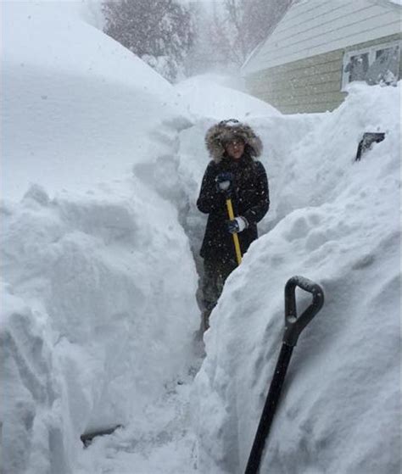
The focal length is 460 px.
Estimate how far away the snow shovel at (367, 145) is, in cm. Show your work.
Edge pixels: (354, 159), (385, 133)
True span ≈ 28.5 cm
Span in the image = √((385 − 354)² + (159 − 133)²) = 40 px
Depth = focal length × true span ÷ span in the image = 460 × 28.5 ÷ 40 = 327.8 cm
